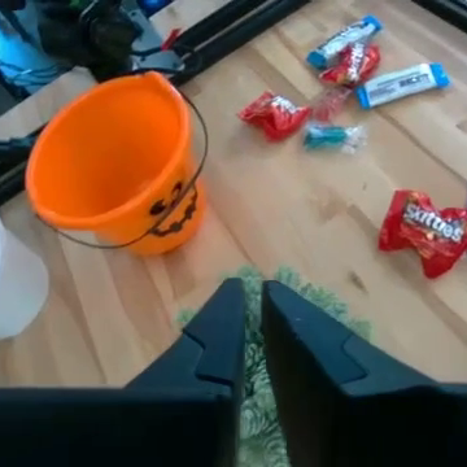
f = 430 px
Operator: If a waterline drawn on the image rose steadily from its bottom edge, which of the red packet seen at column 271, row 112 or the candy seen at column 436, row 232 would it reach last?
Robot: the red packet
Operator: To push the red packet seen at column 271, row 112 toward the candy seen at column 436, row 232, should I put my hand on the right or left side of the red packet seen at column 271, row 112, as seen from the camera?
Robot: left
Operator: In a list sorted by decreasing x-coordinate, would an object exactly at the image centre come before or after the candy seen at column 436, row 232?
Robot: after
